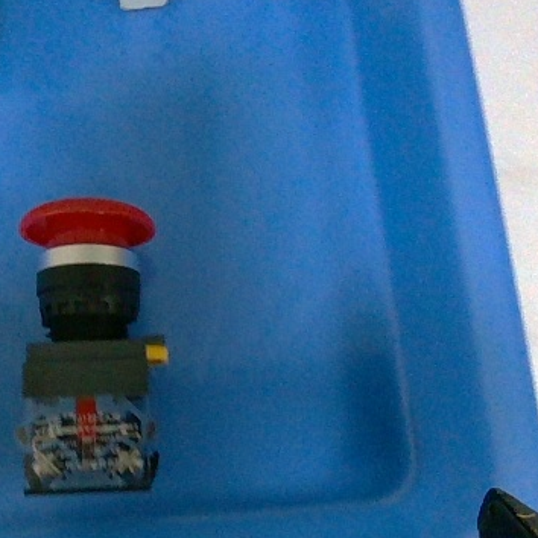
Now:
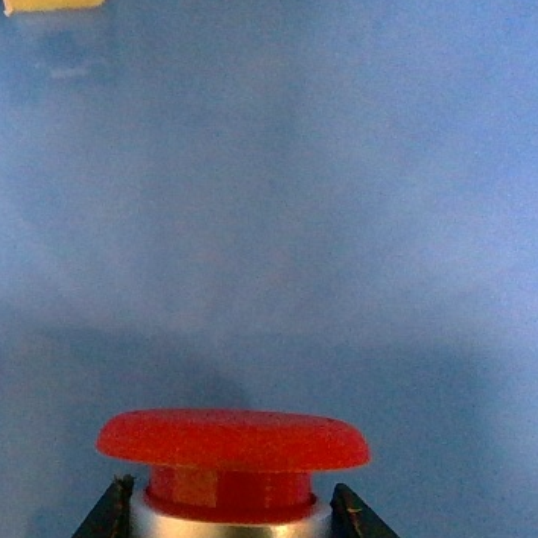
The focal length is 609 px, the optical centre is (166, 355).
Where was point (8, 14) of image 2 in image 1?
out of view
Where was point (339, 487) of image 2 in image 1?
on the gripper
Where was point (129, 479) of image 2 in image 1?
on the gripper
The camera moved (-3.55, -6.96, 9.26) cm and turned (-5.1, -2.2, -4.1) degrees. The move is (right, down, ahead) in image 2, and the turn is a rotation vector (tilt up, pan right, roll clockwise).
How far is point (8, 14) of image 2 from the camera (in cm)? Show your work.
In image 1: out of view, so can't triangulate
Depth ≈ 13.6 cm
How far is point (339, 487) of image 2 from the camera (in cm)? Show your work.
In image 1: it moves with the camera, so can't triangulate
Depth ≈ 9.7 cm
